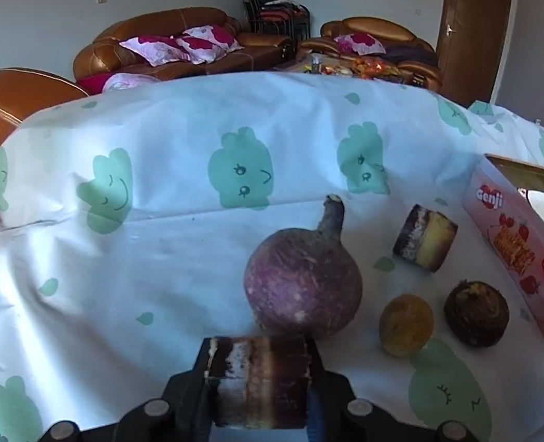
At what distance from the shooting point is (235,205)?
21.3cm

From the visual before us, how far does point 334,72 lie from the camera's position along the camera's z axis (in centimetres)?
180.5

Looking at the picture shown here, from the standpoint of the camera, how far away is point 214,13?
287.0cm

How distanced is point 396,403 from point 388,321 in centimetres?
3.7

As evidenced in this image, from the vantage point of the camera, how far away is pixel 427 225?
6.38 inches

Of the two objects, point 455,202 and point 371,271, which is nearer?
point 371,271

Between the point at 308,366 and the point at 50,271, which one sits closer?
the point at 308,366

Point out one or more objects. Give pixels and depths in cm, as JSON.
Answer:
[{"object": "white cloth", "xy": [163, 235], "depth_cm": 18.7}, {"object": "purple round root", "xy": [302, 287], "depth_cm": 11.1}]

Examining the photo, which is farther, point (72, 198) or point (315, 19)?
point (315, 19)

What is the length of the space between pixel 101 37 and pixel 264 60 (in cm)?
145.5

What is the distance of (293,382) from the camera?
85mm

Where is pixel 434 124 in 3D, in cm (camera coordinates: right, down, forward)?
(14.3, -9.0, 24.7)

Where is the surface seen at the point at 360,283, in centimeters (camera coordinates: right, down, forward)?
(3.6, 2.5, 12.4)

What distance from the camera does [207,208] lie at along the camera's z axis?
0.209 m

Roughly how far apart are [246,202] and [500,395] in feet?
0.639

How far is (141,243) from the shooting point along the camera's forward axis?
18.1 cm

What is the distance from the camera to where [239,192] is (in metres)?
0.216

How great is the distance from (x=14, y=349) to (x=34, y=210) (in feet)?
0.389
